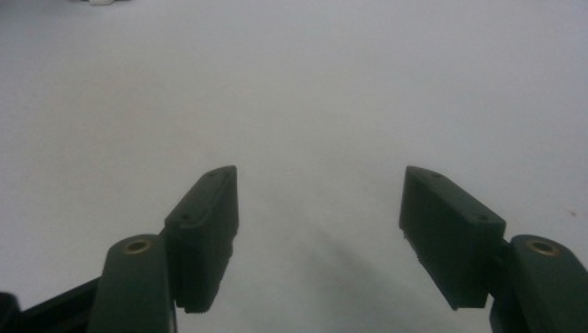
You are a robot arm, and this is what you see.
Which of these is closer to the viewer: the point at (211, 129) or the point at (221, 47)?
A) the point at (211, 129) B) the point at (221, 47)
A) the point at (211, 129)
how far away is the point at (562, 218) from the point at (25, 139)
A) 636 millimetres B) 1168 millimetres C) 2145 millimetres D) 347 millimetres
D) 347 millimetres
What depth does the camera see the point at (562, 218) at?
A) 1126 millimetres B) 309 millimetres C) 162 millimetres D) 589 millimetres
C) 162 millimetres
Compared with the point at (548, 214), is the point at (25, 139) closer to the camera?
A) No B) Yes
A) No
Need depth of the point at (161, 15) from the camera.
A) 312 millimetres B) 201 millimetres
A) 312 millimetres
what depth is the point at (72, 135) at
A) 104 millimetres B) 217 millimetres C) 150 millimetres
B) 217 millimetres
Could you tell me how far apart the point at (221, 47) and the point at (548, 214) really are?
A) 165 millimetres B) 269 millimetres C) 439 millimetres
B) 269 millimetres
